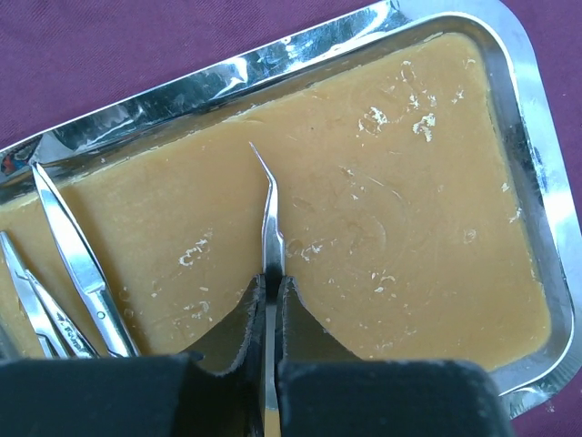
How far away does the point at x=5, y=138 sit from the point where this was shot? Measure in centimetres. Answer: 13.7 centimetres
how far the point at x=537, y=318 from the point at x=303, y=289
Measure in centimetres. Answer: 11.7 centimetres
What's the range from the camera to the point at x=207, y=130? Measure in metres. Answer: 0.141 metres
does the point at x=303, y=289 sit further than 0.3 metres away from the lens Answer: nope
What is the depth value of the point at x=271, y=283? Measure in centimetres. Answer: 14.9 centimetres
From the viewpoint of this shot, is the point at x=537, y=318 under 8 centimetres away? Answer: nope
